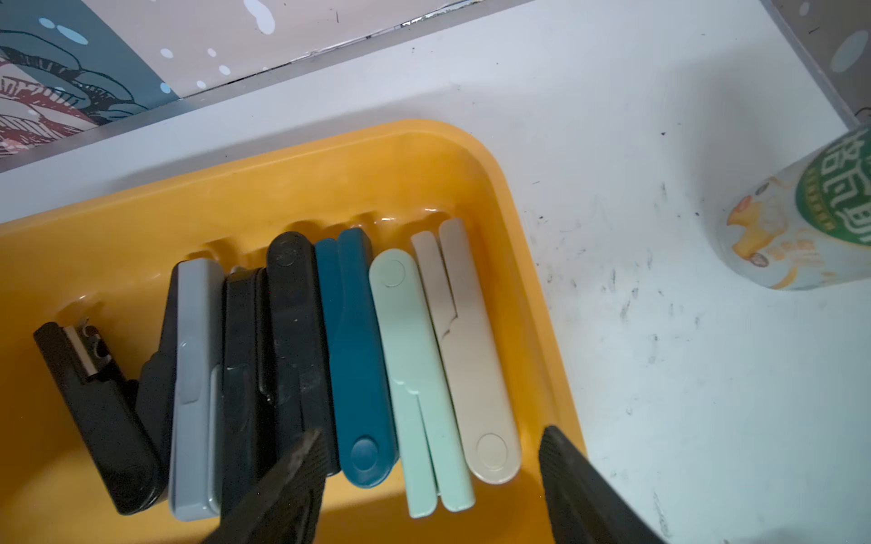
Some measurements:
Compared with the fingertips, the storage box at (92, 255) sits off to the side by 23.5 cm to the left.
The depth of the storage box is 20.8 cm.
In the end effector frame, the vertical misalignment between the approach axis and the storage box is 0.2 cm up.
